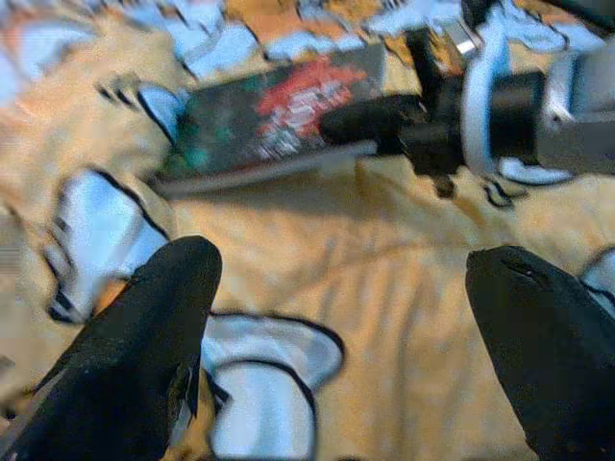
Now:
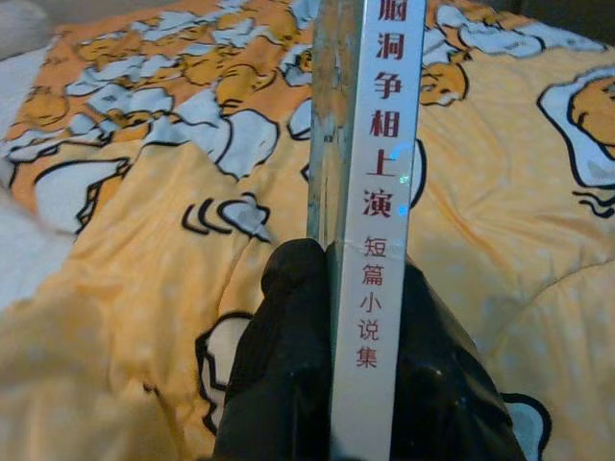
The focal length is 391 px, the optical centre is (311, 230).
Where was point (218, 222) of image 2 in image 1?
[132, 96]
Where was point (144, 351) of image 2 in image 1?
[14, 175]
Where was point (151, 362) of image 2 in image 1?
[17, 187]
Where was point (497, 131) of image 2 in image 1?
hidden
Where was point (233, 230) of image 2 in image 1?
[138, 108]
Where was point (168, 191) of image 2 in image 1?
[114, 62]
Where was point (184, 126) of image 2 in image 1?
[179, 23]
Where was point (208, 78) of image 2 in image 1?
out of view
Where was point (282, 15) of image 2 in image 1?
out of view
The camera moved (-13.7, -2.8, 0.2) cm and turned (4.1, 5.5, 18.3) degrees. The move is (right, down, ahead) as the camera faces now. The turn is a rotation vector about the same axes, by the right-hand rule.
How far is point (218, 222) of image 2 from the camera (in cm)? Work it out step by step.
In image 1: (132, 96)
Lens distortion: small
With the camera's turn undone = (132, 96) rotated by (-4.1, -5.5, -18.3) degrees = (58, 191)
Disparity in x = 58 - 218 = -160 px
Pixels from centre = 58 - 311 = -253 px
Depth = (focal length · move right - pixels from centre · move ahead) / disparity = (391 · (-13.7) - (-253) · 0.2) / (-160) = (-5356.7 - (-50.6)) / (-160) = -5306.1 / (-160) = 33.2 cm
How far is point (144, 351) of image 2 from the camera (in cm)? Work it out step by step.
In image 1: (14, 175)
Lens distortion: small
With the camera's turn undone = (14, 175) rotated by (-4.1, -5.5, -18.3) degrees = (-48, 310)
Disparity in x = -48 - 144 = -192 px
Pixels from centre = -48 - 311 = -359 px
Depth = (focal length · move right - pixels from centre · move ahead) / disparity = (391 · (-13.7) - (-359) · 0.2) / (-192) = (-5356.7 - (-71.8)) / (-192) = -5284.9 / (-192) = 27.5 cm
